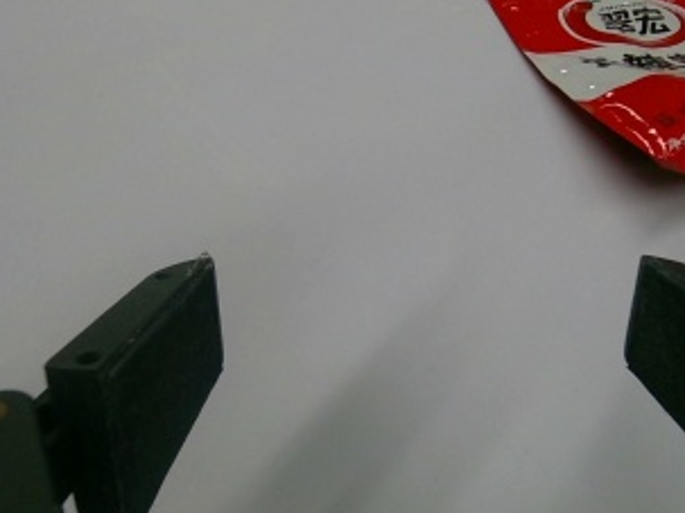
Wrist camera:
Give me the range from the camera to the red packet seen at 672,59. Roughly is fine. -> 256 mm
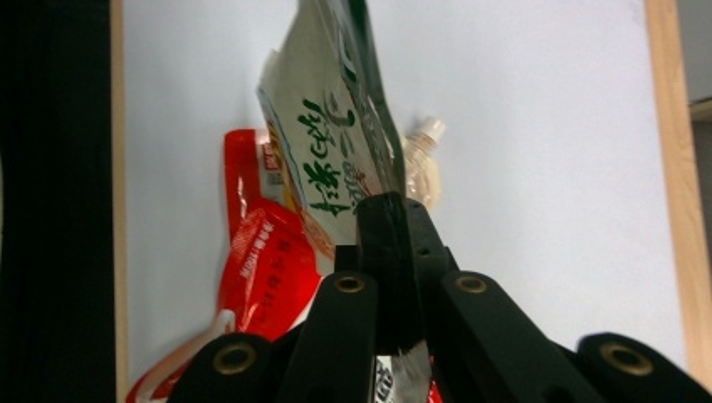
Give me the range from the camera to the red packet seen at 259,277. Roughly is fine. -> 226 mm
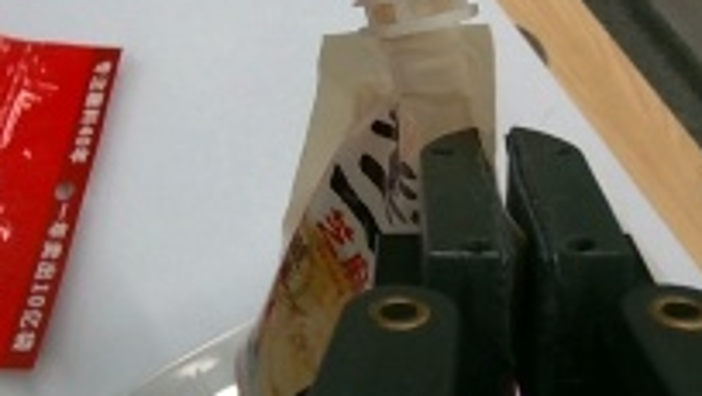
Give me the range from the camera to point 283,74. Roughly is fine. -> 406 mm
